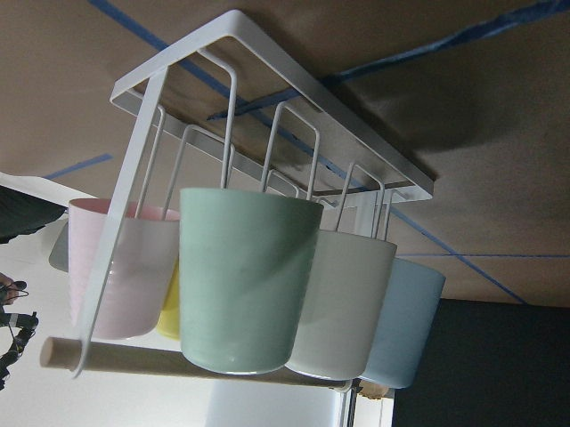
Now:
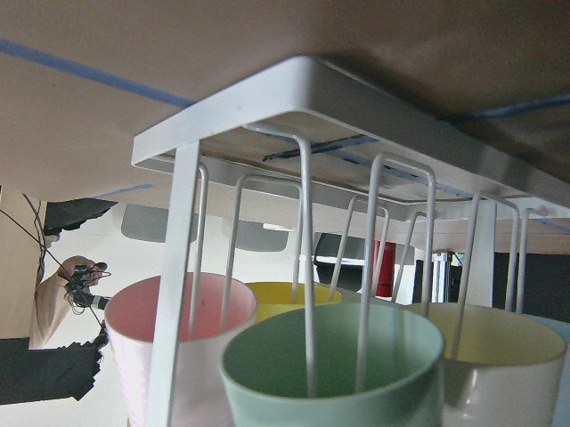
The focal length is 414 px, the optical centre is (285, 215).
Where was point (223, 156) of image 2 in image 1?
[178, 113]
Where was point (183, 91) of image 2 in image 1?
[163, 32]
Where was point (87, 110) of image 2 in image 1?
[91, 45]
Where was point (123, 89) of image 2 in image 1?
[124, 25]
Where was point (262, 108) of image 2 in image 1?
[211, 36]
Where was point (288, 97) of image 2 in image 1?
[226, 28]
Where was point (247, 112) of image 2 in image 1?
[201, 41]
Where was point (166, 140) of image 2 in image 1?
[143, 73]
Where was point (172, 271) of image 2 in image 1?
[135, 145]
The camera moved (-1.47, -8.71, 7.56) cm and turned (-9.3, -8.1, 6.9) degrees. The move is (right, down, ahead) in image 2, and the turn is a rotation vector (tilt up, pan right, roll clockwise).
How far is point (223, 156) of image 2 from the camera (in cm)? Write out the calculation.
Match in image 1: (178, 113)
Lens distortion: small
Corrected for the turn = (178, 113) rotated by (9.3, 8.1, -6.9) degrees = (219, 53)
Parallax in y = 53 - 156 = -103 px
Pixels from centre = 53 - 215 = -162 px
Depth = (focal length × move down - pixels from centre × move ahead) / parallax = (414 × (-8.71) - (-162) × 7.56) / (-103) = (-3605.94 - (-1224.72)) / (-103) = -2381.22 / (-103) = 23.1 cm
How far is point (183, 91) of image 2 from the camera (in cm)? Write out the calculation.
Match in image 1: (163, 32)
Lens distortion: small
Corrected for the turn = (163, 32) rotated by (9.3, 8.1, -6.9) degrees = (191, -33)
Parallax in y = -33 - 91 = -124 px
Pixels from centre = -33 - 215 = -248 px
Depth = (focal length × move down - pixels from centre × move ahead) / parallax = (414 × (-8.71) - (-248) × 7.56) / (-124) = (-3605.94 - (-1874.88)) / (-124) = -1731.06 / (-124) = 14.0 cm
